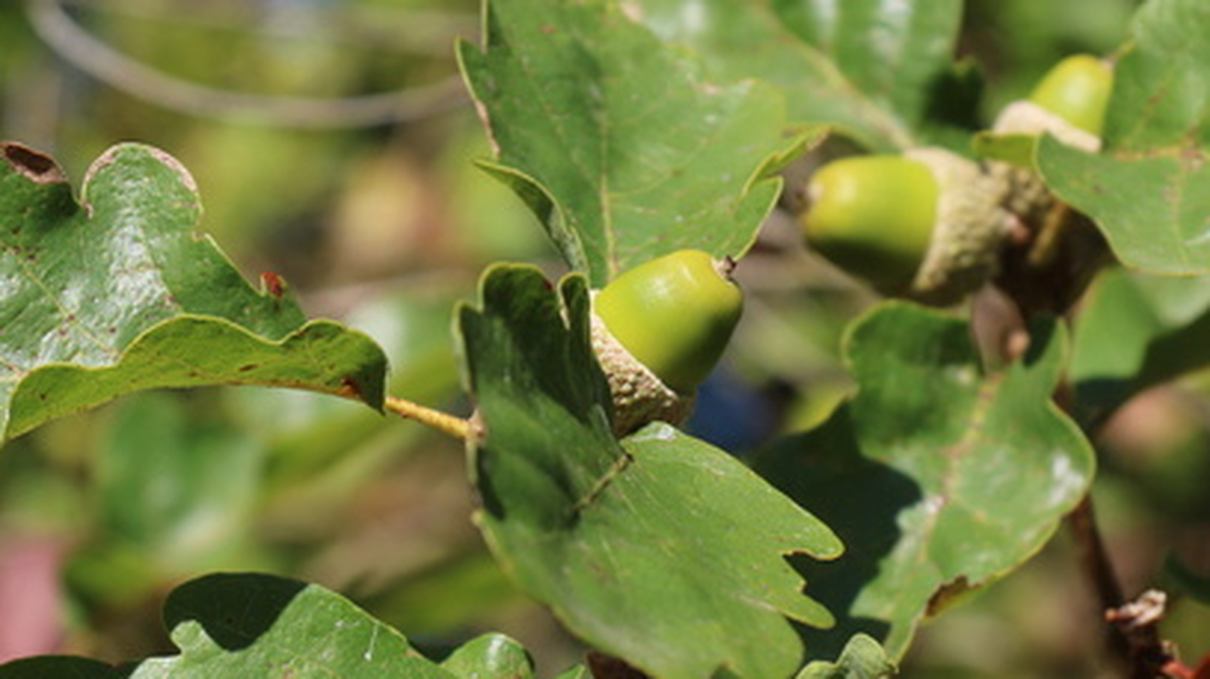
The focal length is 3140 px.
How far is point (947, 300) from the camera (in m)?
0.327
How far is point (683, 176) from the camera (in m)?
0.306
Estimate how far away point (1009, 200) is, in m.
0.327
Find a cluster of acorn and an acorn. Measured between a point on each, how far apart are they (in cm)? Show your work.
Cluster of acorn: at (858, 235), depth ≈ 31.9 cm
Acorn: at (911, 223), depth ≈ 32.0 cm
Offset across the image ≈ 0.6 cm
Depth offset = 32.0 - 31.9 = 0.1 cm
Distance = √(offset across the image² + depth offset²) = √(0.6² + 0.1²) = 0.6 cm
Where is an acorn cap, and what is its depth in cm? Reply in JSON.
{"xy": [962, 229], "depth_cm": 32.3}
